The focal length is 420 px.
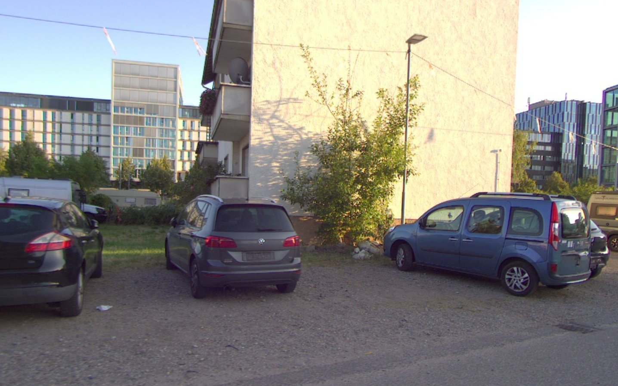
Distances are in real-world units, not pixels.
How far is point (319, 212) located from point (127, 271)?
20.1 feet

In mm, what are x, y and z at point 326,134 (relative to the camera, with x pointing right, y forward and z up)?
(490, 12317, 1599)

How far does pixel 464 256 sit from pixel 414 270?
1261mm

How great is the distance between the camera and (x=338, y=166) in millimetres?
12487

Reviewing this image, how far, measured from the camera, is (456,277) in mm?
9133

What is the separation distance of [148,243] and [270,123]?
5464 millimetres

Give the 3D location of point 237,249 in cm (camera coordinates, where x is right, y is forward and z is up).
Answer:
(-107, 629, -81)

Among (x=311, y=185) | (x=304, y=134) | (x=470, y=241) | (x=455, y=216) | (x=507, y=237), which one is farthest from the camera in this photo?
(x=304, y=134)

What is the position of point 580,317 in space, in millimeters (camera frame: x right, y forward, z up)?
(4119, 6591, -1822)

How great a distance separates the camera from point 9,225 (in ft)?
14.6

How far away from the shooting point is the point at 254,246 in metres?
6.33

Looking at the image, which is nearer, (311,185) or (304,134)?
(311,185)

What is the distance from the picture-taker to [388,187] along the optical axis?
12.4 metres

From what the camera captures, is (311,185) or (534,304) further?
(311,185)

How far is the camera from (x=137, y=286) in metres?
6.92

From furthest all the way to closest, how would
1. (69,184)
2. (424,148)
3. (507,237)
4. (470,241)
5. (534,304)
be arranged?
(69,184) → (424,148) → (470,241) → (507,237) → (534,304)

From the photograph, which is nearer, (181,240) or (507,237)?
(181,240)

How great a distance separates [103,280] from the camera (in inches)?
281

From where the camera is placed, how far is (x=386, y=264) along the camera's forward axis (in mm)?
10401

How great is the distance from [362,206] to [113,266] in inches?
303

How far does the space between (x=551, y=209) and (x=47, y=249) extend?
7960 millimetres

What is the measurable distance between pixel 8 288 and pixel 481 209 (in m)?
8.41

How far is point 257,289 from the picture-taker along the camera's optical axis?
6.99 meters
